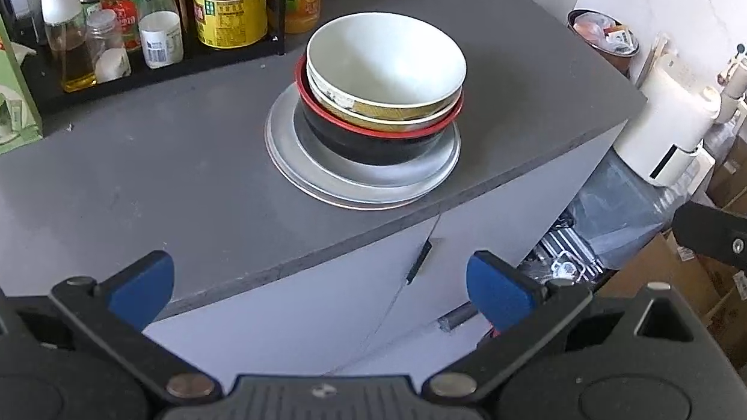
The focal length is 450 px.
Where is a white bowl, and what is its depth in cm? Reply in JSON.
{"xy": [381, 65], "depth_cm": 48.7}
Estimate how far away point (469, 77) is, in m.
0.631
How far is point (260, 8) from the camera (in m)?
0.563
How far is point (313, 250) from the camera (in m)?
0.422
